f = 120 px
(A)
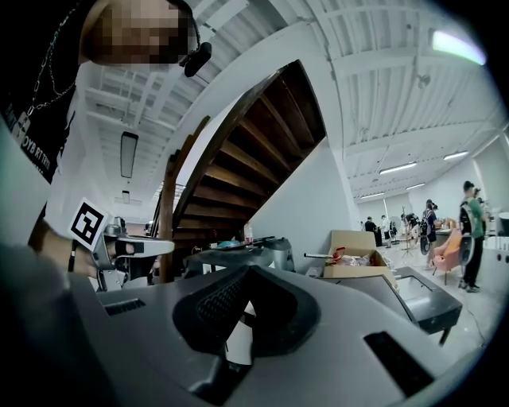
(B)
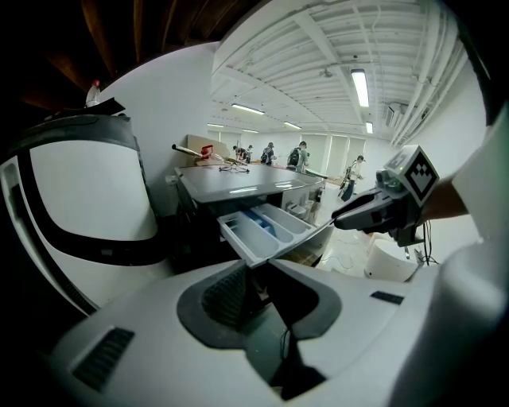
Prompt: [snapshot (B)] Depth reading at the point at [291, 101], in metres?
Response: 2.791 m

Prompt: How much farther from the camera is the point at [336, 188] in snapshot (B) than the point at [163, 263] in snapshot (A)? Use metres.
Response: 1.926 m

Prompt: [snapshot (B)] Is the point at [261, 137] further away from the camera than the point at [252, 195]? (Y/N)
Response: Y

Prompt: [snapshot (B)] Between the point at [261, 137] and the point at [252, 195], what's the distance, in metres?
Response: 6.493 m

